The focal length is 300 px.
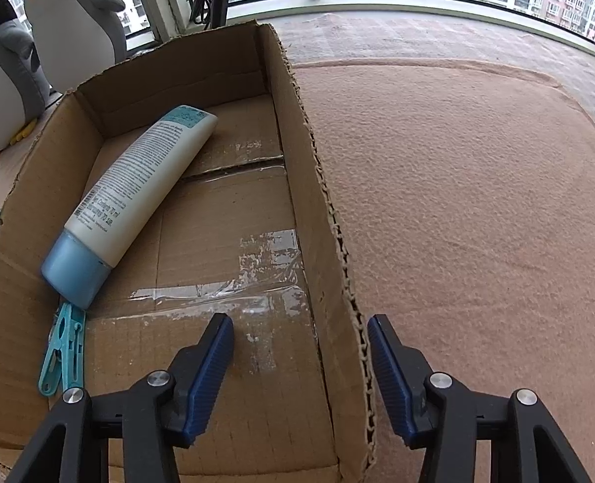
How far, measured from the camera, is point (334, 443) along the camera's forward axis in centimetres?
9.6

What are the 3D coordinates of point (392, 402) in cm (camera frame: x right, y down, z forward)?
(2.6, 4.5, 7.3)

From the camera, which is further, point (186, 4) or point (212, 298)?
point (186, 4)

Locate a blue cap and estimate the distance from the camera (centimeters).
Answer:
(77, 269), 12.4 centimeters

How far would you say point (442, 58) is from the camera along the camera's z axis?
245mm

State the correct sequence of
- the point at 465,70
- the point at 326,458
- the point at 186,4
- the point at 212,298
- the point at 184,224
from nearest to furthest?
the point at 326,458 < the point at 212,298 < the point at 184,224 < the point at 465,70 < the point at 186,4

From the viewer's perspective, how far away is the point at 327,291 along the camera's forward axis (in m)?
0.092

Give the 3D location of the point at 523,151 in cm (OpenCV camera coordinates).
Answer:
(16.3, -6.5, 16.8)

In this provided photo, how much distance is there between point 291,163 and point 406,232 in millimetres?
66

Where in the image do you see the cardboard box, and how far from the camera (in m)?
[298, 106], 0.108 m

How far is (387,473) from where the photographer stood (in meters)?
0.092

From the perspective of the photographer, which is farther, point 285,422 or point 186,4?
point 186,4

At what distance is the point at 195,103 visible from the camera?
0.681ft

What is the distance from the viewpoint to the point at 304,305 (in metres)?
0.127

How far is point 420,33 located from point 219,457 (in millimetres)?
424

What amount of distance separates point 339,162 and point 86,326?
172 mm

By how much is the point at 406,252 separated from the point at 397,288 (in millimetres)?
20

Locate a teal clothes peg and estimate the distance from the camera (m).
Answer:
(60, 352), 0.111 m

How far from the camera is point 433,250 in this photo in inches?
5.50

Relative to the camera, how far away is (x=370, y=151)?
0.581 feet
